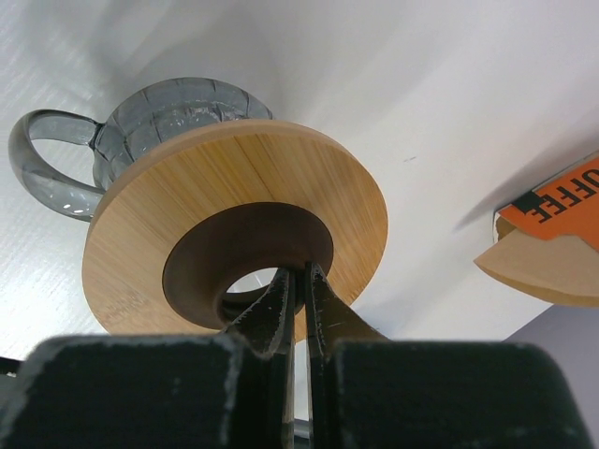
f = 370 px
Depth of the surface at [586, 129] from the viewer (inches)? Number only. 12.5
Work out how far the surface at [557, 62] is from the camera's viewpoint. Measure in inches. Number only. 10.4
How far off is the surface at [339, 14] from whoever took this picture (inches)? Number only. 7.7
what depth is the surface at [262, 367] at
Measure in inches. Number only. 1.7
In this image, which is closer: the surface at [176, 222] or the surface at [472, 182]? surface at [176, 222]
